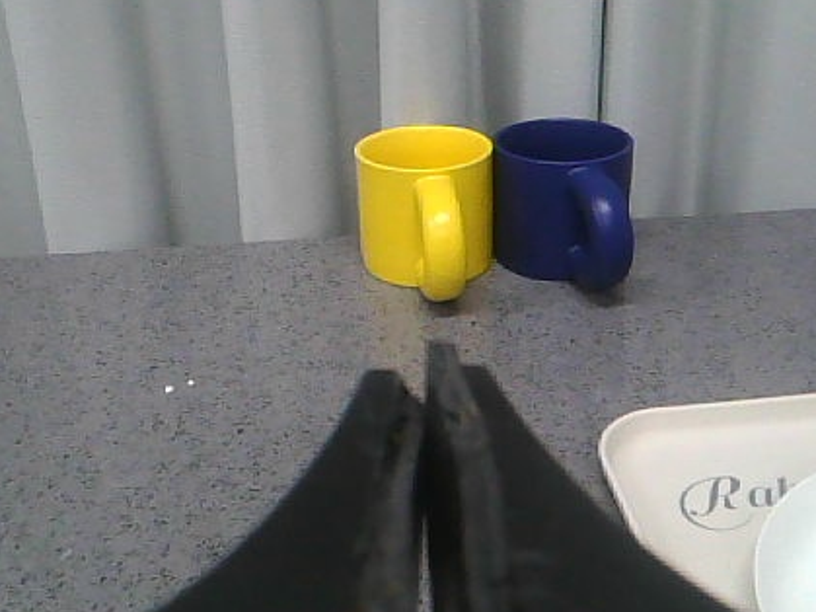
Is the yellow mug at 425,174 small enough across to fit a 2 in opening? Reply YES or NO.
NO
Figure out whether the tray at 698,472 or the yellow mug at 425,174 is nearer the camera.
The tray
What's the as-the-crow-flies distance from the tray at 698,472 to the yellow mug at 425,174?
Roughly 9.2 in
